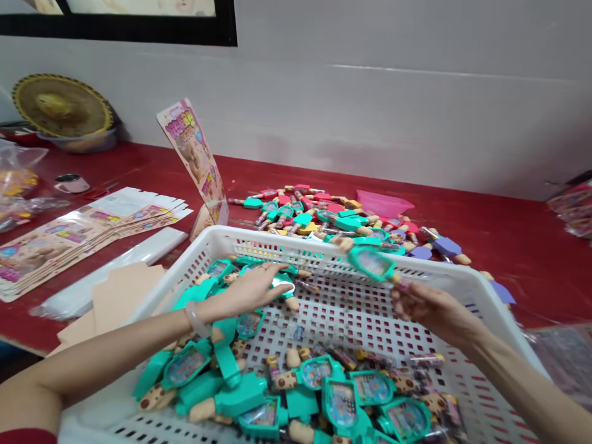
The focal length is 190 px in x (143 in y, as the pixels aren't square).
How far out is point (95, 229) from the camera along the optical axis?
59.5 cm

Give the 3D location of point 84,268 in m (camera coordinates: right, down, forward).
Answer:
(-0.618, 0.180, 0.512)

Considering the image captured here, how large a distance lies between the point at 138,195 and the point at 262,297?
2.624 feet

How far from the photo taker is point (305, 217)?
67.5cm

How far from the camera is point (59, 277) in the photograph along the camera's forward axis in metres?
0.486

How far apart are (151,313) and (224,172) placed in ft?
2.973

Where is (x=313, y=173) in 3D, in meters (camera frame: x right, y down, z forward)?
(0.091, -0.367, 1.118)

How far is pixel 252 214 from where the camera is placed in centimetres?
76.1

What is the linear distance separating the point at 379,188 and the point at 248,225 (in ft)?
2.412

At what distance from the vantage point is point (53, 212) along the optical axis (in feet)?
2.113

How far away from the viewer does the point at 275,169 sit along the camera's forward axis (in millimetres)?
1110

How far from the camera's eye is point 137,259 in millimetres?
512

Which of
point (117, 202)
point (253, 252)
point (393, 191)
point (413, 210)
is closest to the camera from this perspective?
point (253, 252)

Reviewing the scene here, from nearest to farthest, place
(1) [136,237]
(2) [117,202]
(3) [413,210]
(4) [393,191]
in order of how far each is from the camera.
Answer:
(1) [136,237]
(2) [117,202]
(3) [413,210]
(4) [393,191]

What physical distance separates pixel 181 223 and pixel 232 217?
0.185 metres

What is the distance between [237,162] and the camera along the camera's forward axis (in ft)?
3.602

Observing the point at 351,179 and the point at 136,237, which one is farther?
the point at 351,179

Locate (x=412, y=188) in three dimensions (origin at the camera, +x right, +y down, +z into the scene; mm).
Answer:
(614, -238, 1103)

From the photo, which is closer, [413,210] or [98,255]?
[98,255]

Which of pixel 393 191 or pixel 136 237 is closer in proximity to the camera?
pixel 136 237

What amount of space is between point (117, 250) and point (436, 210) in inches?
49.69

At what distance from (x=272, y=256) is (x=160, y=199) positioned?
57.5 cm

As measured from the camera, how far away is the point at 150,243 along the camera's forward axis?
22.49 inches
